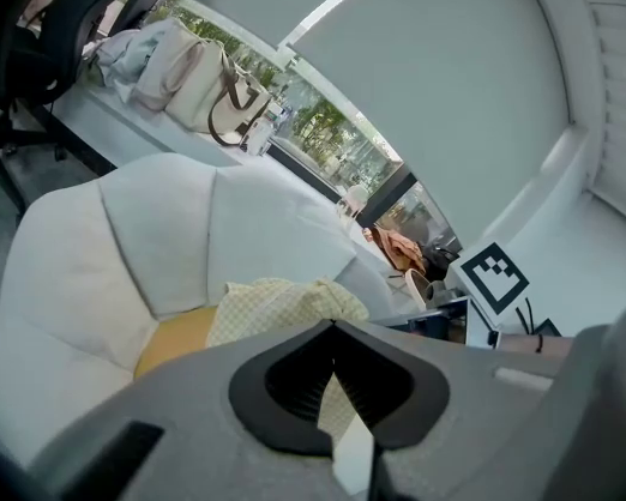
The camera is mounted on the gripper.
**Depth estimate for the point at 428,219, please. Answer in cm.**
approximately 137.8 cm

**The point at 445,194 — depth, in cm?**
approximately 86.8 cm

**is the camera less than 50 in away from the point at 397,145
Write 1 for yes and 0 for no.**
1

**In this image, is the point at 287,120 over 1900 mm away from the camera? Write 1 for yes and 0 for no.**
0

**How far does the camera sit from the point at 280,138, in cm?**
approximately 96.8 cm

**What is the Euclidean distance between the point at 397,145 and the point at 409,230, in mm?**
approximately 901 mm

